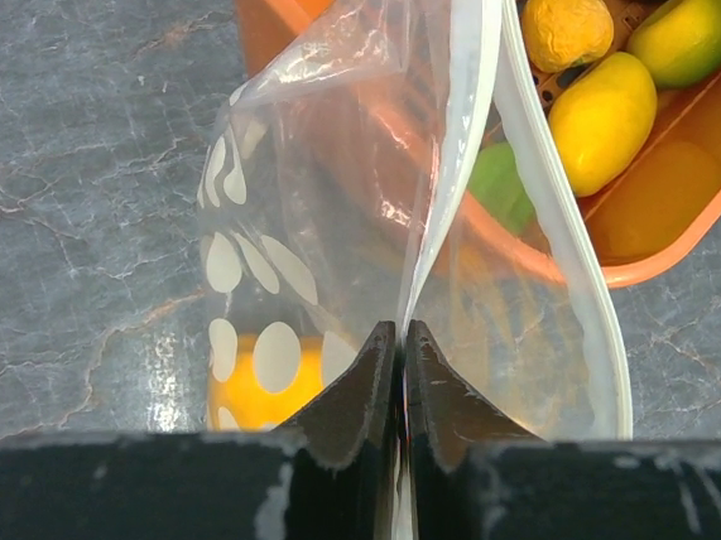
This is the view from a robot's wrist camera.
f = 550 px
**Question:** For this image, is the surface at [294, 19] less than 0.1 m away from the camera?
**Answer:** nope

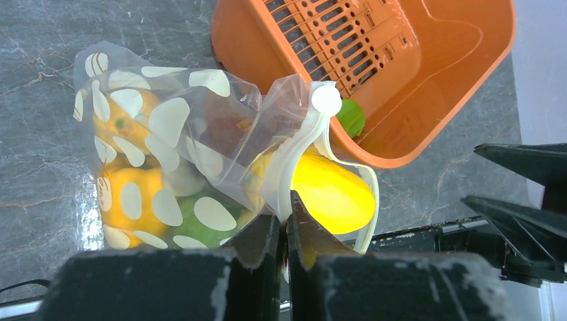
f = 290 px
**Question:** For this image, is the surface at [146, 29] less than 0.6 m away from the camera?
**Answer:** yep

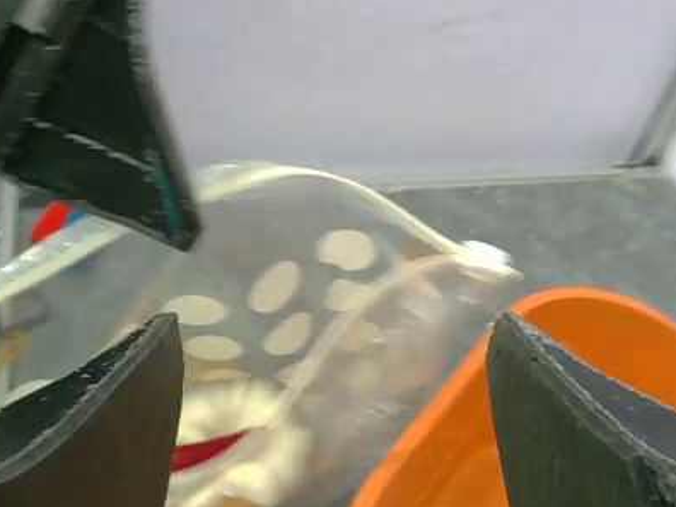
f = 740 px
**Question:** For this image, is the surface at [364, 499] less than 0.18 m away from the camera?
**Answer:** nope

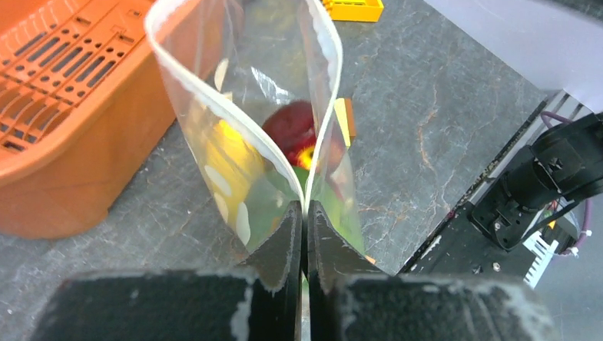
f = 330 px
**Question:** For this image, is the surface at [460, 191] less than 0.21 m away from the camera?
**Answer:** nope

